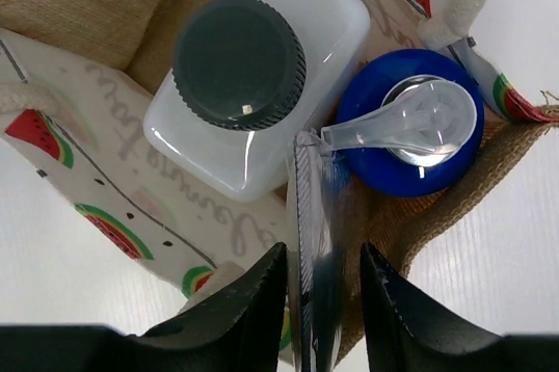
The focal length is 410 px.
* **the white bottle at (266, 58) lateral offset:** left by 13 millimeters
* **left or right the bag at (68, 7):** left
